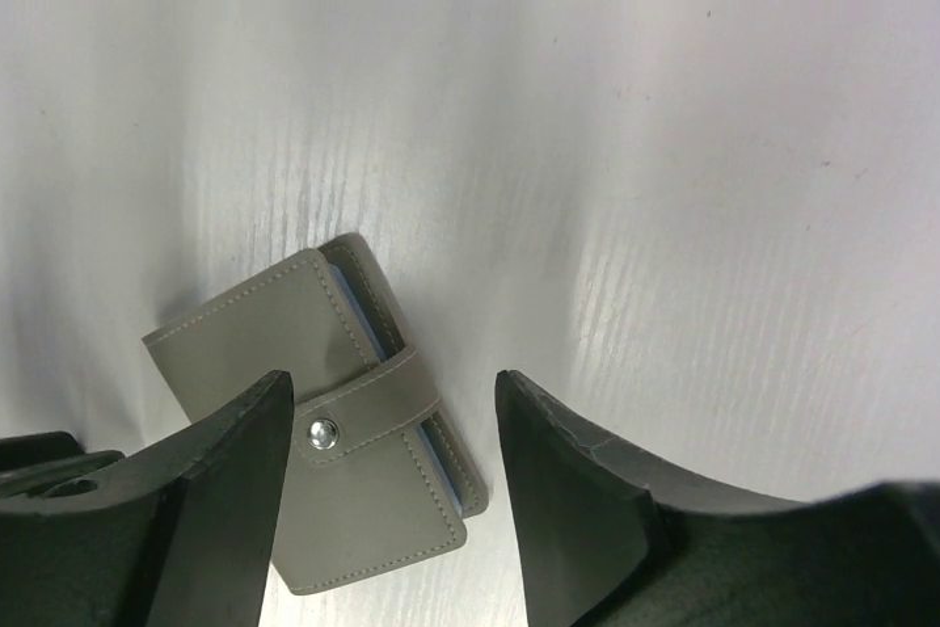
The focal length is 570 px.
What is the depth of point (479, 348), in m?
0.183
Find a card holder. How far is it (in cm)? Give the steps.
Pixel: (383, 491)
Opposite edges: (248, 279), (400, 565)
Apparent span = √((400 − 248)² + (565 − 279)²) = 324 px
Real span ≈ 10.5 cm
Distance = focal length × real span ÷ apparent span = 570 × 10.5 ÷ 324 = 18.5 cm
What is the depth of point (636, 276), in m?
0.171
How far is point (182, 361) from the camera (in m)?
0.183
